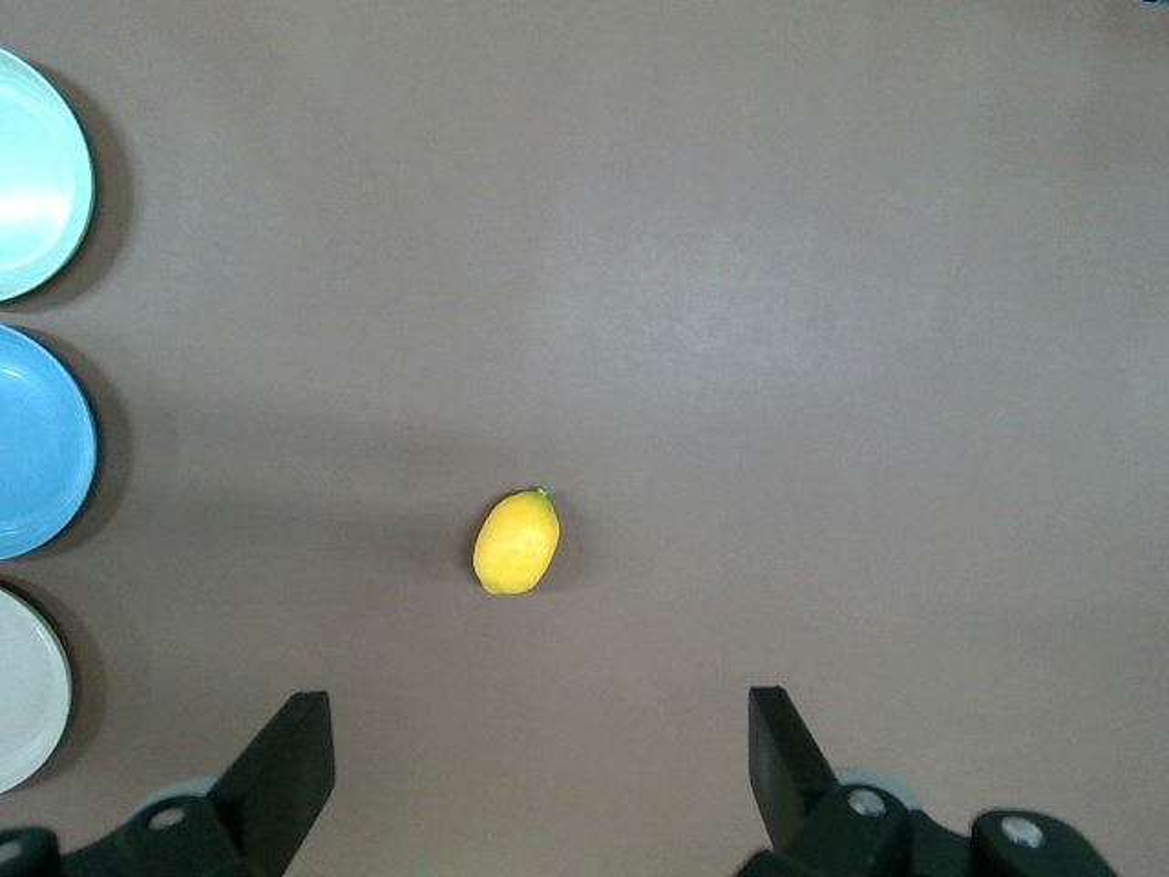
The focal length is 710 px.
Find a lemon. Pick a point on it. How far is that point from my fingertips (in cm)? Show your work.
Where the fingertips would meet: pixel (542, 698), depth ≈ 16.4 cm
Lemon: pixel (517, 539), depth ≈ 53.3 cm
Ahead = object depth − fingertip depth = 53.3 − 16.4 = 36.9 cm
Right of the fingertips ≈ -4.3 cm
Down from the fingertips ≈ 1.4 cm
Distance = √(ahead² + right² + down²) = √(36.9² + (-4.3)² + 1.4²) = 37.2 cm
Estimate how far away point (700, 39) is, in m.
0.566
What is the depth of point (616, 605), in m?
0.619
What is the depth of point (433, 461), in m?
0.600
